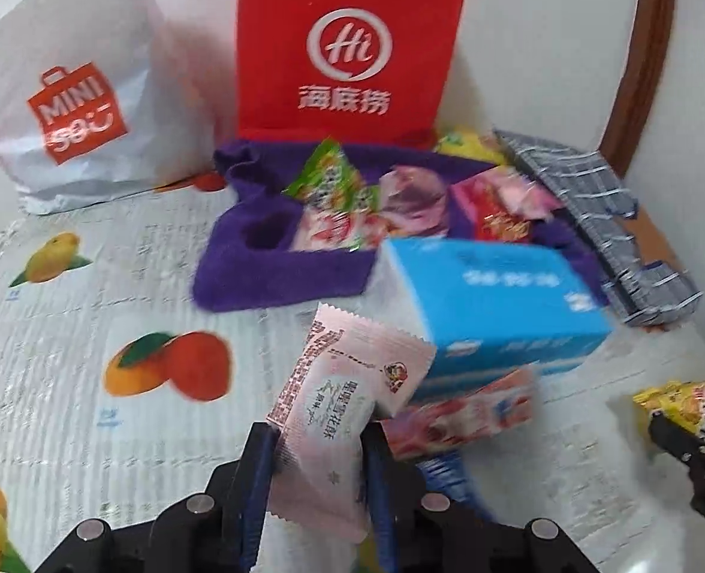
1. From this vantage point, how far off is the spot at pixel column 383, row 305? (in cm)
23.0 centimeters.
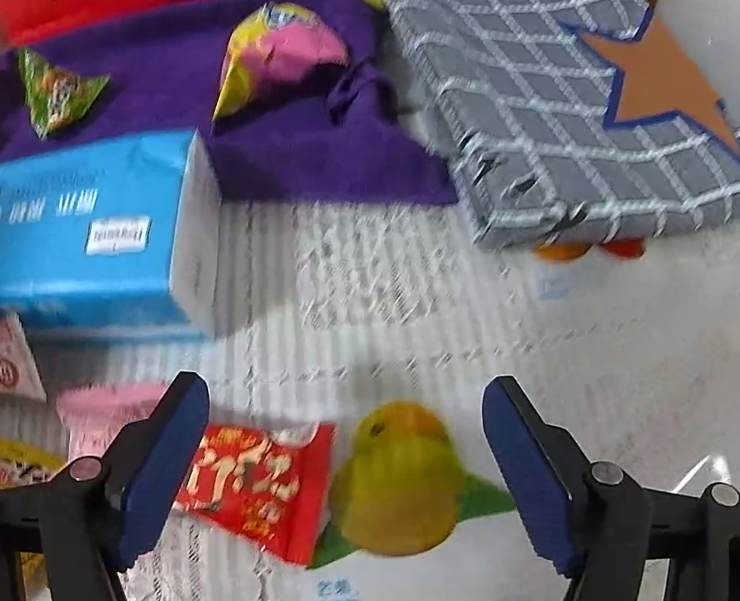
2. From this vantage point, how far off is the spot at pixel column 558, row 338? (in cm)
19.8 centimeters.
